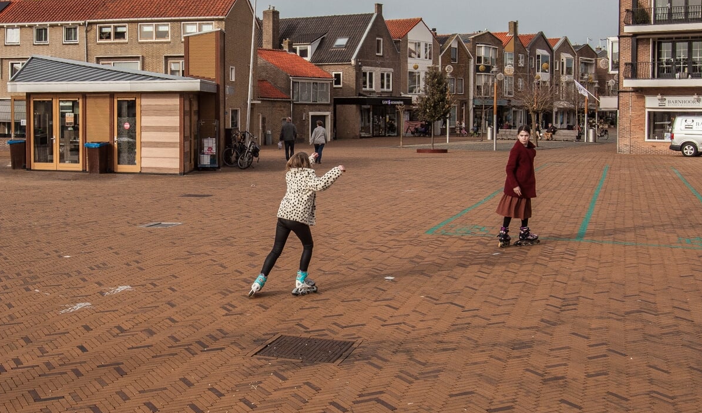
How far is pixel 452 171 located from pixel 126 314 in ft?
60.5

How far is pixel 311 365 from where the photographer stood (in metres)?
5.94

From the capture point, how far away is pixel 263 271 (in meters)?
7.94

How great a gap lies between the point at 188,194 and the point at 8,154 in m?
22.7

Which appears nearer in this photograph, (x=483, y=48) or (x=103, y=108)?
(x=103, y=108)

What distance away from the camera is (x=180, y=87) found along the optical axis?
22.4 meters

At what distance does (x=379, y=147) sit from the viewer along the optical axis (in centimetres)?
4387

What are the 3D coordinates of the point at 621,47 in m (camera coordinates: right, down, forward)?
(13.48, -7.93, 40.22)

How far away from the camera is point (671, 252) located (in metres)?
10.5

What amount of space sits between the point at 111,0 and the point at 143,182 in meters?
31.8

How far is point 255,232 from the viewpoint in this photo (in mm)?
12110

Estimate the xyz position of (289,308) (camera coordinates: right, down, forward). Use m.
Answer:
(-0.58, 0.96, 7.63)

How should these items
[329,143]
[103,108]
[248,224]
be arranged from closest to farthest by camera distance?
1. [248,224]
2. [103,108]
3. [329,143]

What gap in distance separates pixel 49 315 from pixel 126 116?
1700 centimetres

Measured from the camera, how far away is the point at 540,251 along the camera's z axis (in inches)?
422

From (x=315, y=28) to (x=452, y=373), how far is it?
61013 mm

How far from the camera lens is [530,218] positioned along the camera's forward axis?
13.6 m

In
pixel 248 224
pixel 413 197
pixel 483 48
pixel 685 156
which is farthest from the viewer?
pixel 483 48

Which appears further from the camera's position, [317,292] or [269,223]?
[269,223]

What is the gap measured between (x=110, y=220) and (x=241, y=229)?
2.56 meters

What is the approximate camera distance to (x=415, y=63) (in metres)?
68.5

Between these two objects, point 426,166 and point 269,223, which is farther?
point 426,166

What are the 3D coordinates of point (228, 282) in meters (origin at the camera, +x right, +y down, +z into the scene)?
(-1.31, 0.81, 8.60)
